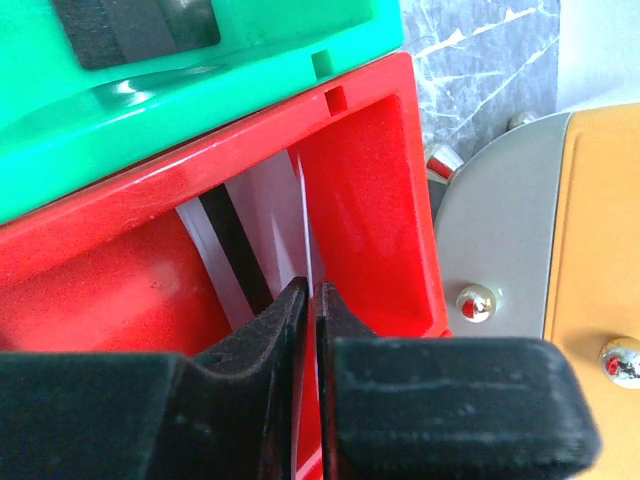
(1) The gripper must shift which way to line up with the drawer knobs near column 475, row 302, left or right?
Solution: Right.
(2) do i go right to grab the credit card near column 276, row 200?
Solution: No.
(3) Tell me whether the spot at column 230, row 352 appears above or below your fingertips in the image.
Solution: Below.
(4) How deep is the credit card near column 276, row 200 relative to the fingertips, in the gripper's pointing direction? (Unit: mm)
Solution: 51 mm.
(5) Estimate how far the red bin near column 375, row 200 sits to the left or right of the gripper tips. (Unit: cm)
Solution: 2.2 cm to the right.
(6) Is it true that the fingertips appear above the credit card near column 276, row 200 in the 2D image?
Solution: No.
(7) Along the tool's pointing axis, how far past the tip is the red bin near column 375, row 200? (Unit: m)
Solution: 0.026 m.
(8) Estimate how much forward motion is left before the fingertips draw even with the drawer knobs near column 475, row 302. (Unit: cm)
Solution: 3.7 cm.
